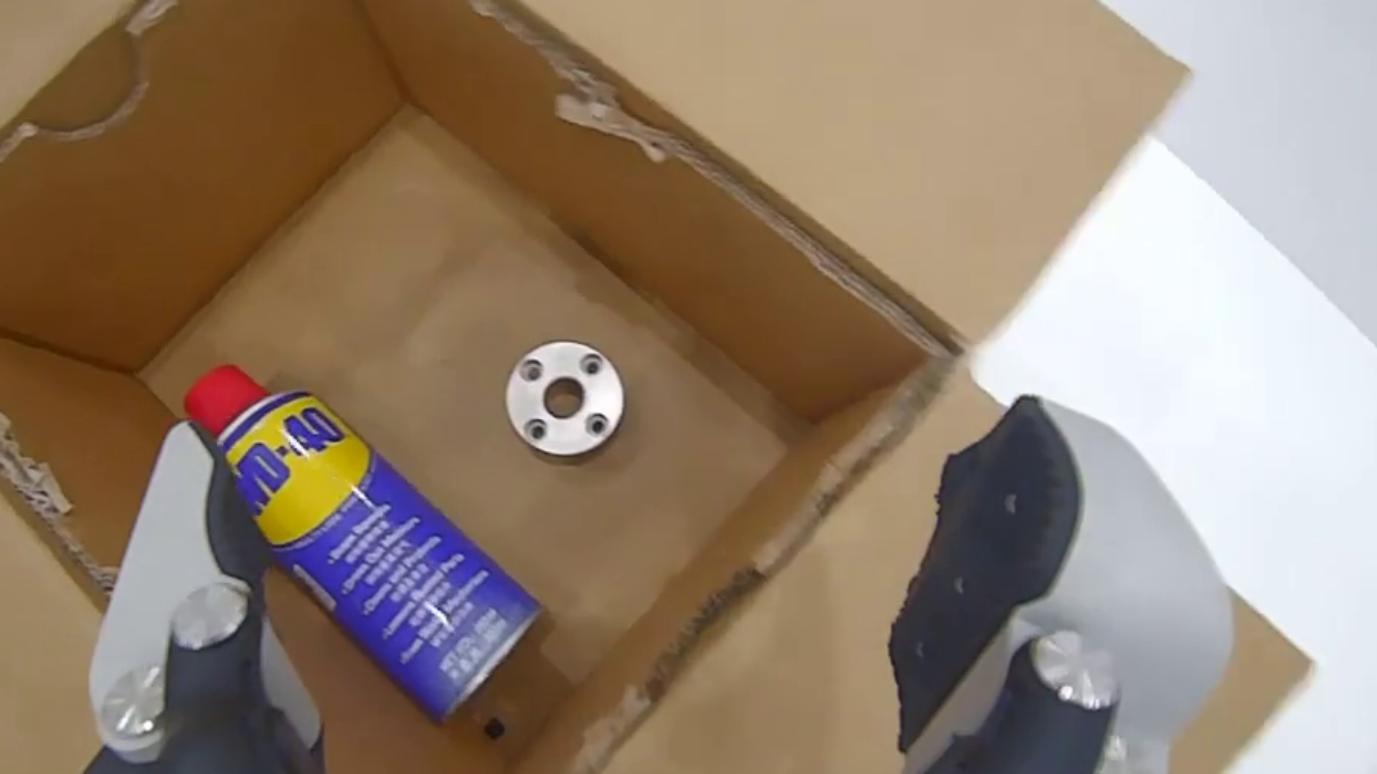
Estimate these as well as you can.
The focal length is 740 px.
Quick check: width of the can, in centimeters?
Something like 6 cm.
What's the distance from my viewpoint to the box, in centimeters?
Depth: 40 cm.
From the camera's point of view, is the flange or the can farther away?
Looks like the flange.
